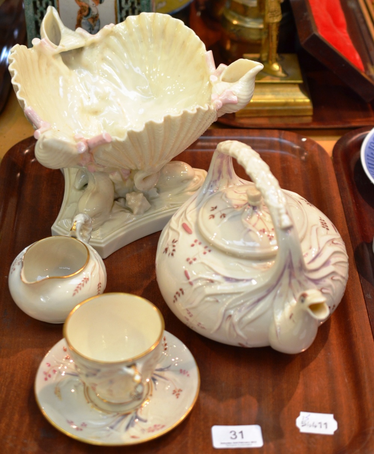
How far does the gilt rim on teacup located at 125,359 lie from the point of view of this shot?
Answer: 64.7 cm
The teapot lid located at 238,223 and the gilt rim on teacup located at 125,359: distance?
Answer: 14.9 cm
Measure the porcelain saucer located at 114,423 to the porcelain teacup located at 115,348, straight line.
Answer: 6.9 cm
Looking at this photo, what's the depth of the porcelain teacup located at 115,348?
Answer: 68.5 cm
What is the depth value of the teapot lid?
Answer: 67.0 cm
